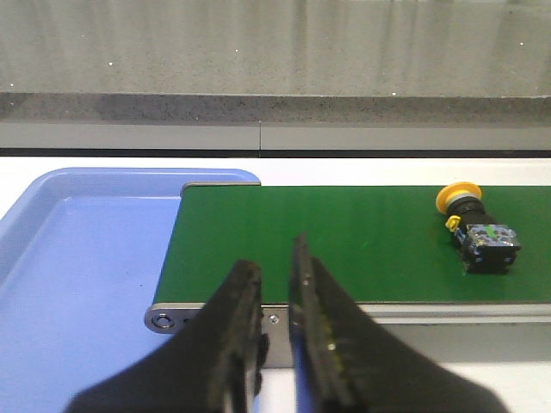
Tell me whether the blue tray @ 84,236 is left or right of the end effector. left
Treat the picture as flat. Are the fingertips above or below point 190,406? above
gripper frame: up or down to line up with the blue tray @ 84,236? down
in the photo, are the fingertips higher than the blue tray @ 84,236 no
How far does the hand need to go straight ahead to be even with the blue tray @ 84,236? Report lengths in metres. 0.311 m
